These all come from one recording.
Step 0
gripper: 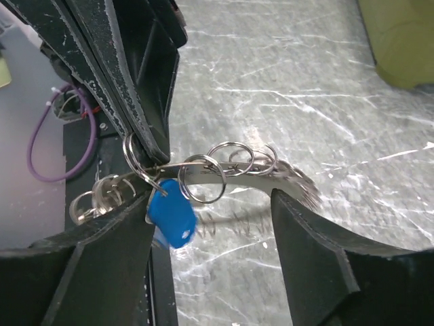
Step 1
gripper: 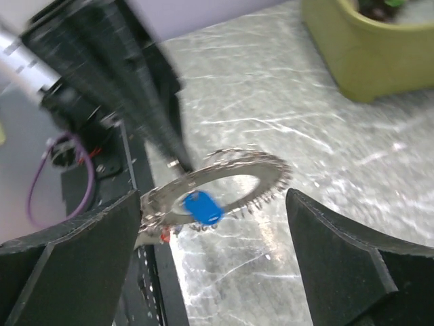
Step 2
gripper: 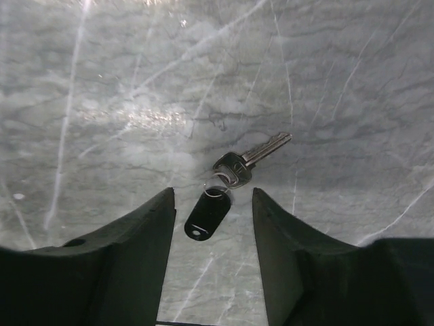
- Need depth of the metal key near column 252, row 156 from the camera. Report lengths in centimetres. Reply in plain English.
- 16.9 cm, roughly.
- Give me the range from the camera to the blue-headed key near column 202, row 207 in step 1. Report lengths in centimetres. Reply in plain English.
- Depth: 20.3 cm.
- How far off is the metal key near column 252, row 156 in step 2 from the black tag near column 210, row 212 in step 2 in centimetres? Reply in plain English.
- About 5.0 cm.
